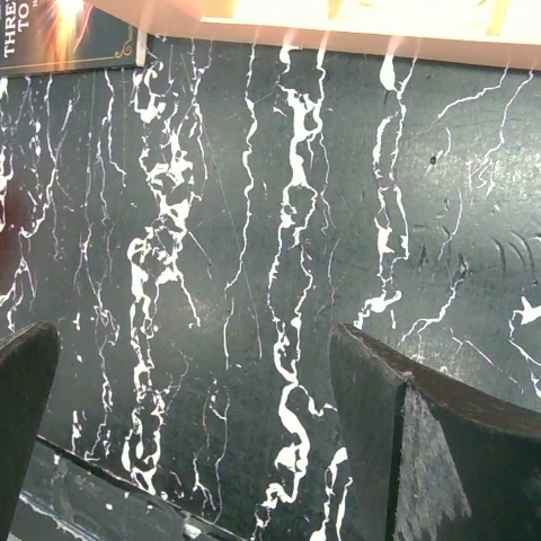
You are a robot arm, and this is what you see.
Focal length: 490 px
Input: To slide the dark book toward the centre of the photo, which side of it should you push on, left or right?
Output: Left.
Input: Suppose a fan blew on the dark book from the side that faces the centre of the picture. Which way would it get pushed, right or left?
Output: Left.
